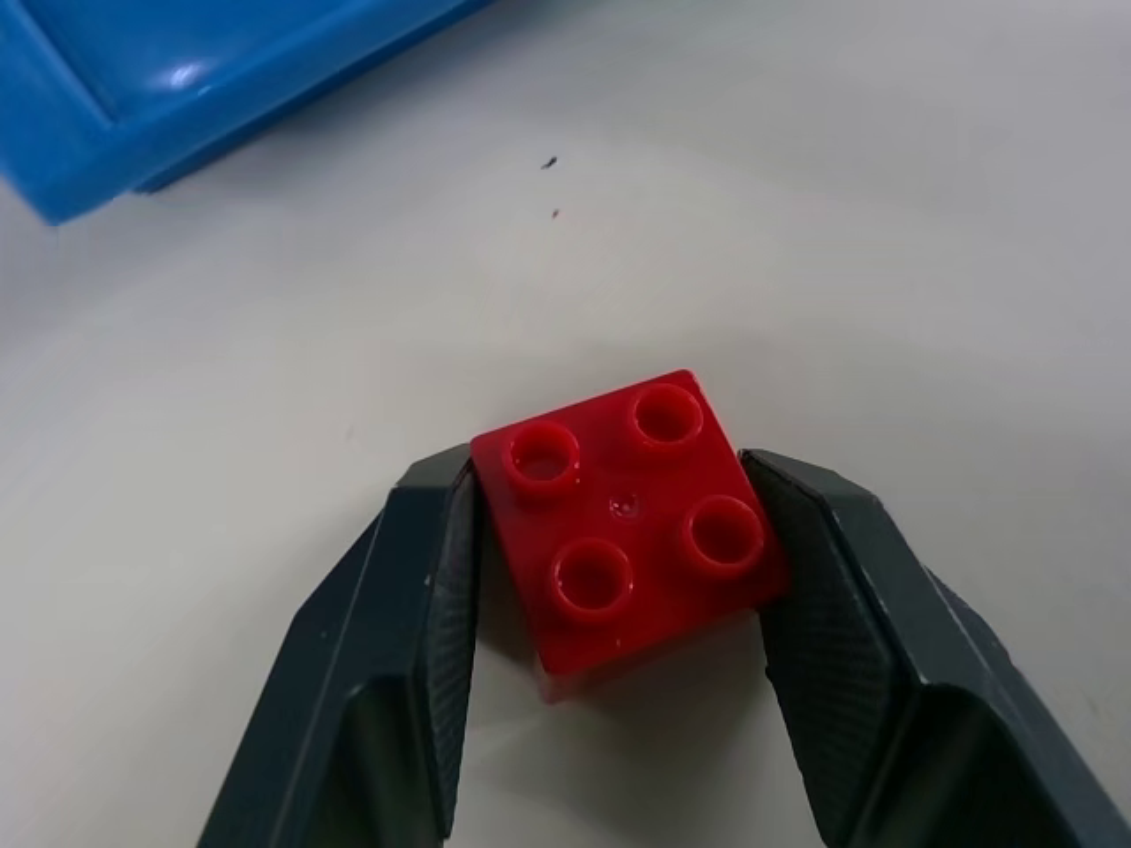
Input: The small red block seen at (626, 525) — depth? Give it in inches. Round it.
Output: Around 3 inches.
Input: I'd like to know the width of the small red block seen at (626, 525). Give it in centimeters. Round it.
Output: It's about 3 centimeters across.
